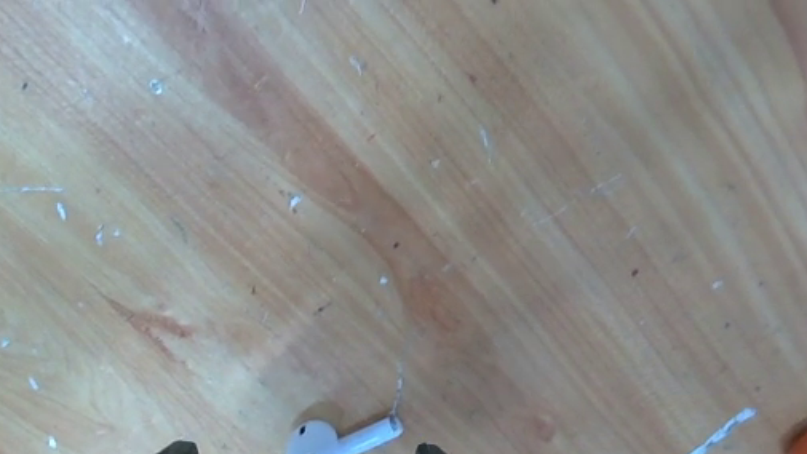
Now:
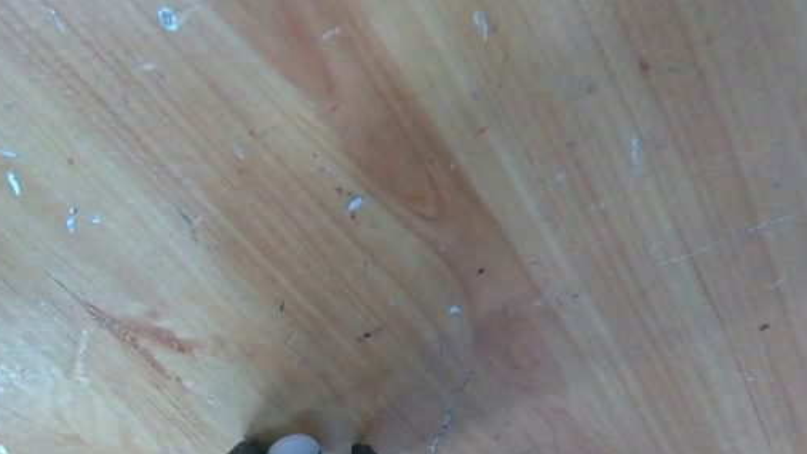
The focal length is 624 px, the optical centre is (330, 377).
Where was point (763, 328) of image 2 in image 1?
[634, 274]
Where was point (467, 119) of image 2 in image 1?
[360, 129]
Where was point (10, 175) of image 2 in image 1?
[59, 205]
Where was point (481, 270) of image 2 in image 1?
[396, 245]
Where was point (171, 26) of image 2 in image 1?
[158, 91]
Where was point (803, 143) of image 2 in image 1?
[605, 119]
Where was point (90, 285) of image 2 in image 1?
[114, 285]
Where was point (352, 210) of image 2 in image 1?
[293, 206]
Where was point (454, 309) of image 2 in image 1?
[383, 280]
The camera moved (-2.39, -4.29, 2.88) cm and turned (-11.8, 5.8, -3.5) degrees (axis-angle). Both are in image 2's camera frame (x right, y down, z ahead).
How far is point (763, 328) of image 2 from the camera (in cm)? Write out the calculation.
Same point in image 1: (634, 274)
Lens distortion: small
Corrected for the turn = (634, 274) rotated by (11.8, -5.8, 3.5) degrees = (582, 161)
Disparity in x = 582 - 763 = -181 px
Pixels from centre = 582 - 330 = 252 px
Depth = (focal length * move right - pixels from centre * move ahead) / disparity = (624 * (-2.39) - 252 * 2.88) / (-181) = (-1491.36 - 725.76) / (-181) = -2217.12 / (-181) = 12.2 cm
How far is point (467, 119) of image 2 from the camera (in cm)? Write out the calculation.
Same point in image 1: (360, 129)
Lens distortion: small
Corrected for the turn = (360, 129) rotated by (11.8, -5.8, 3.5) degrees = (317, -35)
Disparity in y = -35 - 119 = -154 px
Pixels from centre = -35 - 377 = -412 px
Depth = (focal length * move down - pixels from centre * move ahead) / disparity = (624 * (-4.29) - (-412) * 2.88) / (-154) = (-2676.96 - (-1186.56)) / (-154) = -1490.4 / (-154) = 9.7 cm
